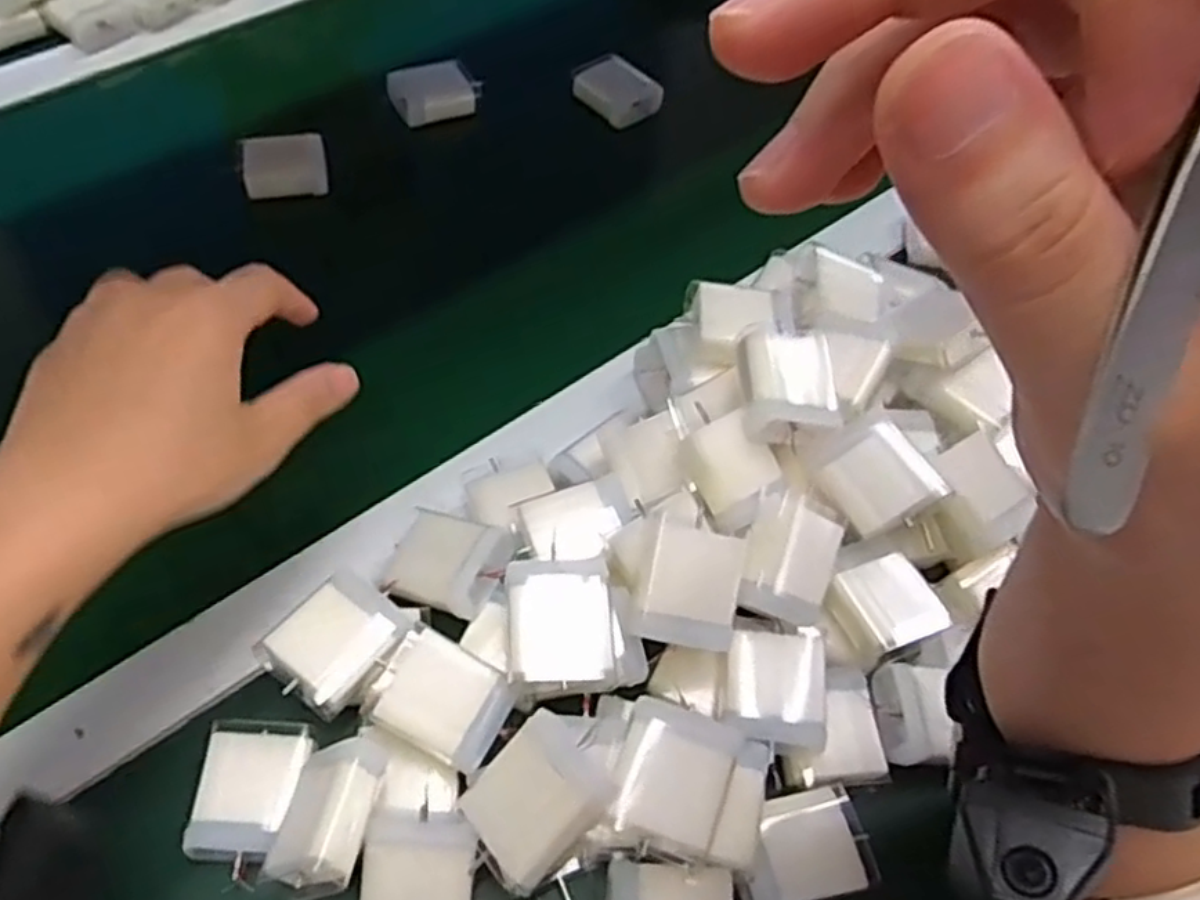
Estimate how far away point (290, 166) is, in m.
0.531
